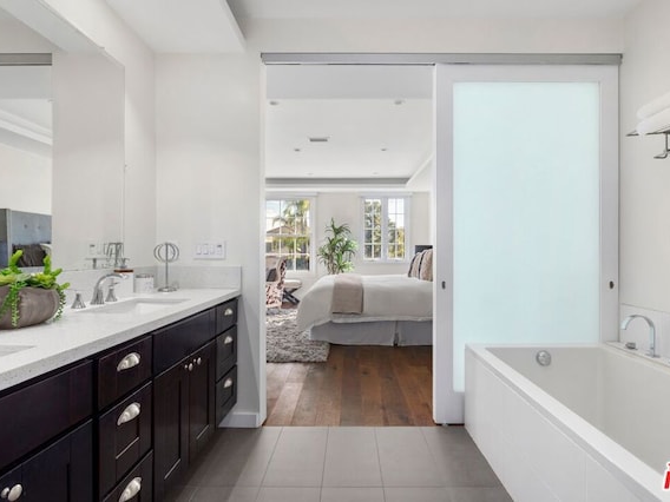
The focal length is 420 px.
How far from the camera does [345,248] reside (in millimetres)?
8380

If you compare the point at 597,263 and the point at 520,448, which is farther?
the point at 597,263

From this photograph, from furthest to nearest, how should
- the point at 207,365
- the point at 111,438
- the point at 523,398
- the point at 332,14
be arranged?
the point at 332,14
the point at 207,365
the point at 523,398
the point at 111,438

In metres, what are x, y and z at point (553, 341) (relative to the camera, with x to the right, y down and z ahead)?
(1.41, 0.58, 2.64)

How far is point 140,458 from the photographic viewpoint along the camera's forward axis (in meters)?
1.48

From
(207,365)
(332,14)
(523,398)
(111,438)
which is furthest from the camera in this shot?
(332,14)

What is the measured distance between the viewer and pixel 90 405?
1193 mm

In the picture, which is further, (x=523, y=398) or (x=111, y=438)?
(x=523, y=398)

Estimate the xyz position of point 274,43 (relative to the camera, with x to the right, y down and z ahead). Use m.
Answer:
(-0.38, -1.31, 2.61)

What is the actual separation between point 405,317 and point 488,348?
219cm

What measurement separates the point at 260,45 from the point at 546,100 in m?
1.85

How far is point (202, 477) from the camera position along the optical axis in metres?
2.04

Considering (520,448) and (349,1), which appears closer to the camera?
(520,448)

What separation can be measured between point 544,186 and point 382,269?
609 centimetres

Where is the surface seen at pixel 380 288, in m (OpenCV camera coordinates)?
(0.52, 0.43, 4.75)

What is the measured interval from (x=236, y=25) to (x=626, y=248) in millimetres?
2676

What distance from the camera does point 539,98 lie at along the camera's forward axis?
262cm

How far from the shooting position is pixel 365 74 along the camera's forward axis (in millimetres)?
2825

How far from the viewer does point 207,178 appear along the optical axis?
2665mm

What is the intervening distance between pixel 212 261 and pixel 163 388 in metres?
1.13

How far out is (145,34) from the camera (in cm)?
245

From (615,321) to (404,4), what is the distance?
2337 millimetres

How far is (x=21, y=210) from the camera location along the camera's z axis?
1.63 m
